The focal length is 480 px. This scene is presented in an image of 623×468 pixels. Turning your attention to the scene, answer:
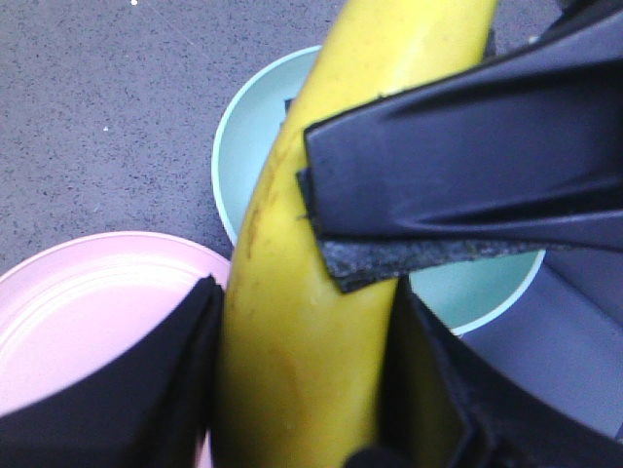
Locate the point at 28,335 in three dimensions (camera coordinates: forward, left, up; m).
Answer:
(0.291, 0.171, -0.075)

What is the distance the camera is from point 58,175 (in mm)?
350

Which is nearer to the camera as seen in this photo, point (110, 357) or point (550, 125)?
point (550, 125)

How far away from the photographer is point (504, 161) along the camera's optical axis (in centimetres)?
8.1

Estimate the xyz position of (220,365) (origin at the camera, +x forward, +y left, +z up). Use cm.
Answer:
(10.5, 2.0, -3.3)

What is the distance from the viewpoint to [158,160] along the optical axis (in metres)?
0.367

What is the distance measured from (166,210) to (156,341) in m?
0.274

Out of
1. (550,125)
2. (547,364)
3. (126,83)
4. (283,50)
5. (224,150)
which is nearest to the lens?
(550,125)

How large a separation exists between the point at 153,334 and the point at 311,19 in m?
0.429

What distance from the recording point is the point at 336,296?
95 millimetres

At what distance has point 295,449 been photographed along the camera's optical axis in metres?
0.097

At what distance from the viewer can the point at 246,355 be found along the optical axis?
3.90 inches

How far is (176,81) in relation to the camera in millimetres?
405

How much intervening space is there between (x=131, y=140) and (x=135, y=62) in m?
0.081

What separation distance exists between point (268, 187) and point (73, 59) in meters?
0.374

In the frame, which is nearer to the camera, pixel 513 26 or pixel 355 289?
pixel 355 289

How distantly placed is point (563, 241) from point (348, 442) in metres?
0.058

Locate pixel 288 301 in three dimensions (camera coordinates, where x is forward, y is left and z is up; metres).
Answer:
(0.095, 0.005, -0.018)

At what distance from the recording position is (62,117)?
37.3 centimetres

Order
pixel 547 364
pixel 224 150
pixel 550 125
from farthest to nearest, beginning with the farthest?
pixel 547 364
pixel 224 150
pixel 550 125

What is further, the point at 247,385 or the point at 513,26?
the point at 513,26

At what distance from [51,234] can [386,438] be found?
0.299 meters

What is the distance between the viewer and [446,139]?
0.266 feet
